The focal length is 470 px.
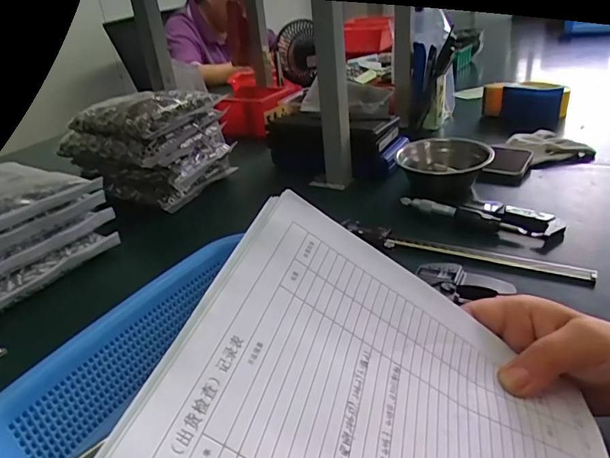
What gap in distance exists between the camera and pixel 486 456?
0.215 meters

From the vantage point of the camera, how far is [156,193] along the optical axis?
0.677 m

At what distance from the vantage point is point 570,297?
1.414ft

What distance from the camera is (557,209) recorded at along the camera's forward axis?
55.1cm

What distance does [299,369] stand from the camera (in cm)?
20.1

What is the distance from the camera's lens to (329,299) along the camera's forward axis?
0.236 meters

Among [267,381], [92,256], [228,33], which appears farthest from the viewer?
[228,33]

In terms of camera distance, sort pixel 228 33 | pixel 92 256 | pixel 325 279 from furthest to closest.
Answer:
pixel 228 33 > pixel 92 256 > pixel 325 279

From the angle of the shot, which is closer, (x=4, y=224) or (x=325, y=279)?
(x=325, y=279)

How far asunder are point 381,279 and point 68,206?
42.8 centimetres

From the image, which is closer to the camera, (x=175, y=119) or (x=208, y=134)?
(x=175, y=119)

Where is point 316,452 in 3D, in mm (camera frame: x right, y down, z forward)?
(4, 84, 177)

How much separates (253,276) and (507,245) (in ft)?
1.247

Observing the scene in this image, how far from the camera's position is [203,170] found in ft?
2.238

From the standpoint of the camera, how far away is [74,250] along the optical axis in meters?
0.553

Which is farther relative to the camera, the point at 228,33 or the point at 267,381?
the point at 228,33

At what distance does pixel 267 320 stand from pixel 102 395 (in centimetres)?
22.5

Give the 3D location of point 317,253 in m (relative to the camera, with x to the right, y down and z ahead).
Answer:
(0.007, 0.013, 0.249)

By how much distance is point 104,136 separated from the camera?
66.0 centimetres

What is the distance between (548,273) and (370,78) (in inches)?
30.84

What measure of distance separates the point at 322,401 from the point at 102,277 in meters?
0.466

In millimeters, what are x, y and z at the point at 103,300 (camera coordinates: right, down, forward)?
(-251, 89, 583)

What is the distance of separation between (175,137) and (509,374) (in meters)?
0.518
